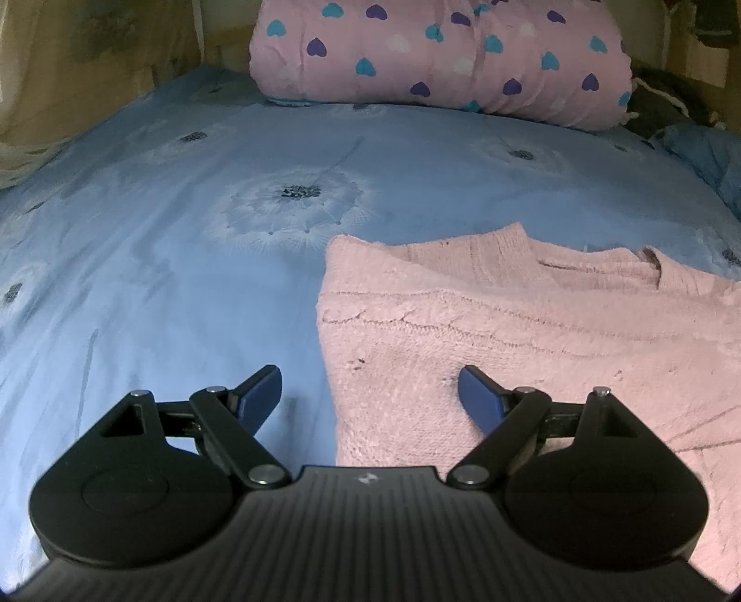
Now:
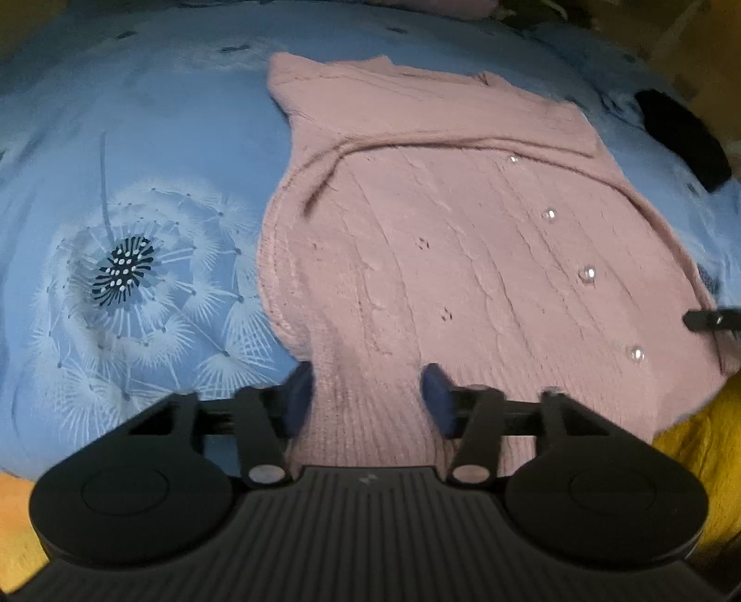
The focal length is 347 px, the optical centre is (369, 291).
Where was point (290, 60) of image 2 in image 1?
[357, 257]
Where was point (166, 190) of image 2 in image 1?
hidden
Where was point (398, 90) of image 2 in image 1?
[544, 347]
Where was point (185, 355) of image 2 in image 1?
out of view
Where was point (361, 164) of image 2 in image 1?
hidden
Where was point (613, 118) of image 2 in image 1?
out of view
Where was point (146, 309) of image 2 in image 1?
out of view
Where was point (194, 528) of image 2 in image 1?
on the gripper
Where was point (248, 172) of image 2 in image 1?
hidden
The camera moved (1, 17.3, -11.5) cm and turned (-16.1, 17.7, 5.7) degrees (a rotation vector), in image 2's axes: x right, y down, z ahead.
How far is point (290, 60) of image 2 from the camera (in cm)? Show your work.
In image 1: (357, 257)
Lens distortion: too large to triangulate
Depth by eye ≈ 30.4 cm
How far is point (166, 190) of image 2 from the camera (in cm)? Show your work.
In image 1: hidden, so can't triangulate
Depth by eye ≈ 21.3 cm
